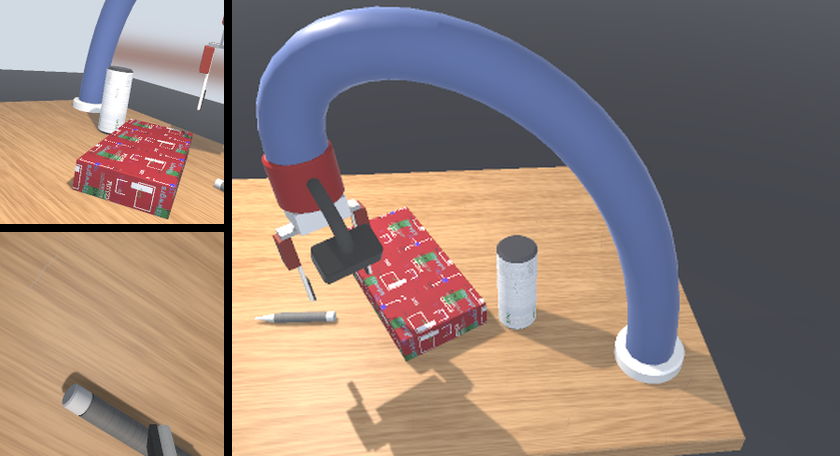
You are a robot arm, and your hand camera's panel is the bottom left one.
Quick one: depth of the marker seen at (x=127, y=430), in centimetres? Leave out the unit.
26
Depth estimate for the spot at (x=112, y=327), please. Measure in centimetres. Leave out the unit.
25
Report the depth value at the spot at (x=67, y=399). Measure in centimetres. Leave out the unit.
26
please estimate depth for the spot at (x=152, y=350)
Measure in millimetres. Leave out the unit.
257
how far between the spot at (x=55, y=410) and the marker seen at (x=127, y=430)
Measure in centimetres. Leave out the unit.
4
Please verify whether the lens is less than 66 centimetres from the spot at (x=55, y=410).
yes
